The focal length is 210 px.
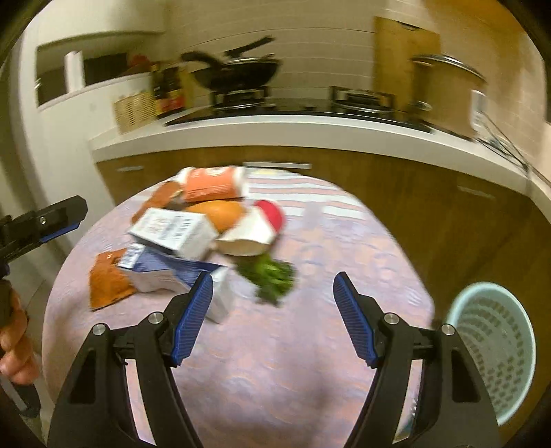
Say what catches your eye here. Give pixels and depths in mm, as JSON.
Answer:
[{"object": "blue-and-white carton", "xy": [162, 272], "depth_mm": 191}]

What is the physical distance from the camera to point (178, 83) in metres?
0.781

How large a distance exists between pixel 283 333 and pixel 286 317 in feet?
0.057

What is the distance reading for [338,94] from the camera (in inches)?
22.38

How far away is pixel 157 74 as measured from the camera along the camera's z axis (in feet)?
2.213

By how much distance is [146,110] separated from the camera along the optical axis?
0.674 metres

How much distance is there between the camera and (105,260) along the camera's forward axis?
0.800 feet

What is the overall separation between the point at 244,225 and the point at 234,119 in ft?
1.024

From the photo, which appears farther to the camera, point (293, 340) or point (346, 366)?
point (293, 340)

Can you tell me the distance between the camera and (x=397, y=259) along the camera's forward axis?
24.4cm

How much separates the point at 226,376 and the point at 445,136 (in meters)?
0.614

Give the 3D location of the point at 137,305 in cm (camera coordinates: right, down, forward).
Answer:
(-16.8, 9.9, 20.5)

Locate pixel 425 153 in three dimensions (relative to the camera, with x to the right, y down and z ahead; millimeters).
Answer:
(302, -141, 330)

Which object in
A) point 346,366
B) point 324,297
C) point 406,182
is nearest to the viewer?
point 346,366

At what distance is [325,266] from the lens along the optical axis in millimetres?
241

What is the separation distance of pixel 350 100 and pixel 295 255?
1.817 feet

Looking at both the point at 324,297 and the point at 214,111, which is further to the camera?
the point at 214,111

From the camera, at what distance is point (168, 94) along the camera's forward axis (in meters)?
0.749
